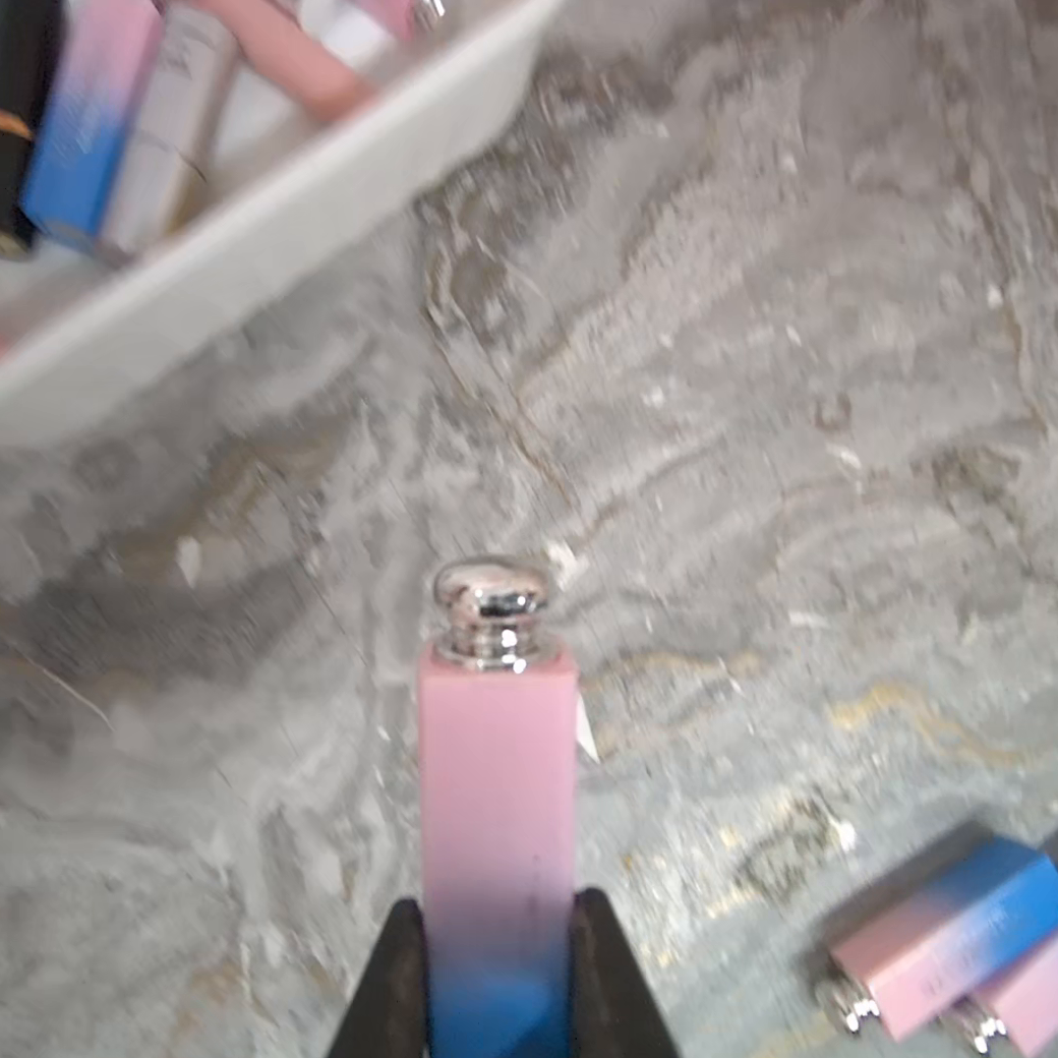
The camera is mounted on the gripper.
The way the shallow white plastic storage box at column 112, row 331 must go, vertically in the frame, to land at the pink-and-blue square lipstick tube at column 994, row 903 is down.
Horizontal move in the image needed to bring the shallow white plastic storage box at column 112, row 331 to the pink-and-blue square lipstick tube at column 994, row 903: right.
